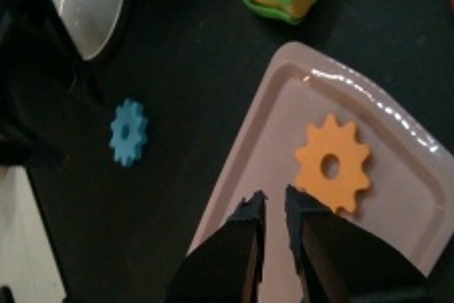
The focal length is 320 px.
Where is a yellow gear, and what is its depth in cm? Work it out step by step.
Position in the image: (331, 170)
Opposite edges: (299, 162), (362, 162)
Apparent size = 362 - 299 = 63 px
Actual size ≈ 4.3 cm
Distance from the camera = focal length · actual size / apparent size = 320 · 4.3 / 63 = 21.8 cm
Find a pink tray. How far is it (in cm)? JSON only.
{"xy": [416, 198], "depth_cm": 19.4}
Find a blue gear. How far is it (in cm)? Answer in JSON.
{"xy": [130, 126], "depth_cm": 33.2}
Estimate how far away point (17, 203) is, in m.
1.56
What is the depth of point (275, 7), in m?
0.23
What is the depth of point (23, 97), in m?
0.50
